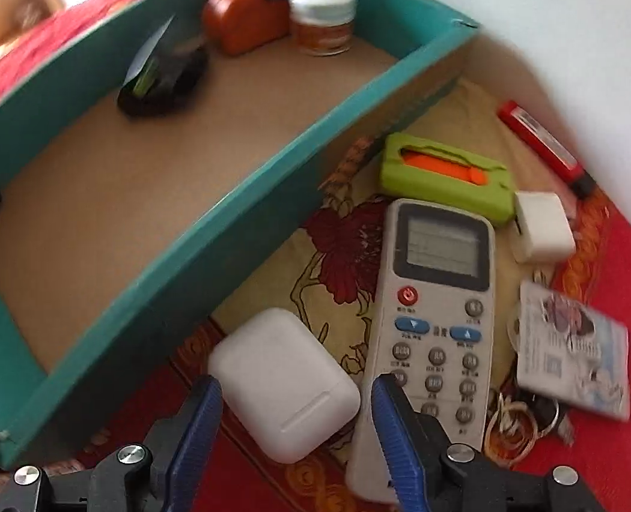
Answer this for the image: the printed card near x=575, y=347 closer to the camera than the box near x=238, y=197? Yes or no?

no

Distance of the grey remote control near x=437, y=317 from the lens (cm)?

13.9 centimetres

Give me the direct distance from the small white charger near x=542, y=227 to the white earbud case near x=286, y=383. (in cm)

14.0 centimetres

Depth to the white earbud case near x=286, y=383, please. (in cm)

11.5 centimetres

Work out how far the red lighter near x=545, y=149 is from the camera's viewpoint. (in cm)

18.9 centimetres

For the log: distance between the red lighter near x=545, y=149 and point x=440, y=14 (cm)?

10.2 centimetres

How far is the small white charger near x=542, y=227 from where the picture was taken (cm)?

15.9 centimetres

